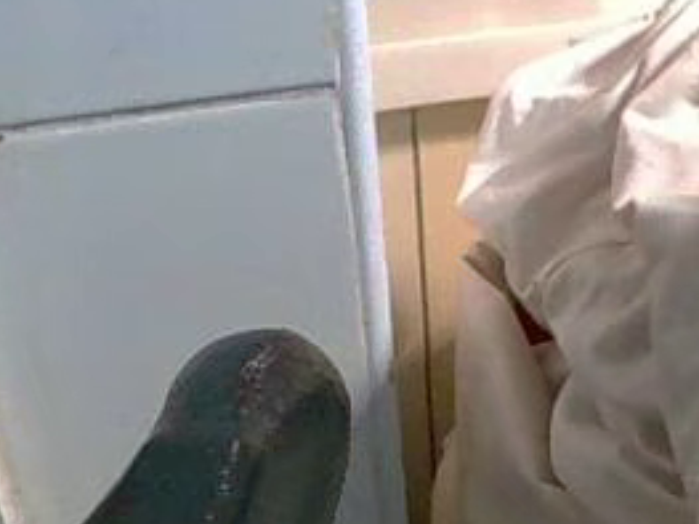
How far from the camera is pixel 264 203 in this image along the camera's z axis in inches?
11.92

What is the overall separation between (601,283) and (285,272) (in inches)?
3.59

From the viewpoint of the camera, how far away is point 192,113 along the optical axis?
286 millimetres

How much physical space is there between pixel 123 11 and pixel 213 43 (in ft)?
0.076

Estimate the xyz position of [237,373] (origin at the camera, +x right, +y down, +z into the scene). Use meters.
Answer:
(-0.009, 0.009, 0.092)

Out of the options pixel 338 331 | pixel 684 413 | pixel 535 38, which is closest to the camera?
pixel 684 413

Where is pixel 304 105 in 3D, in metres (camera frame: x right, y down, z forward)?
(-0.012, -0.042, 0.294)

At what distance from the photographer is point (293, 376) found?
94 mm

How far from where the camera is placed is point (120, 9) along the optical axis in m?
0.270

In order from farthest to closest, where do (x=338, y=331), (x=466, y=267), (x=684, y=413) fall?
(x=466, y=267)
(x=338, y=331)
(x=684, y=413)

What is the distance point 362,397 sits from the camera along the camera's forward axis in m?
0.347

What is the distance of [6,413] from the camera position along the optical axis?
11.89 inches

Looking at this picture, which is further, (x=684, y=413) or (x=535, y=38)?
(x=535, y=38)

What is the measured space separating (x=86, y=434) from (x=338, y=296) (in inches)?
3.23

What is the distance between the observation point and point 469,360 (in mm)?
400

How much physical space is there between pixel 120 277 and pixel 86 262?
1.0 centimetres

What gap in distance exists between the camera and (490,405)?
14.74 inches

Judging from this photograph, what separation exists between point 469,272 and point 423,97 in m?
0.153

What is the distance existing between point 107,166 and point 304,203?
0.178 ft

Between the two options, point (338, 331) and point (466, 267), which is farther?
point (466, 267)

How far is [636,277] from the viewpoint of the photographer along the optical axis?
29.2 centimetres

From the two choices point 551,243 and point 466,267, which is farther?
point 466,267

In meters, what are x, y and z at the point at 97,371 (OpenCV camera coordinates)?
(-0.069, 0.031, 0.308)
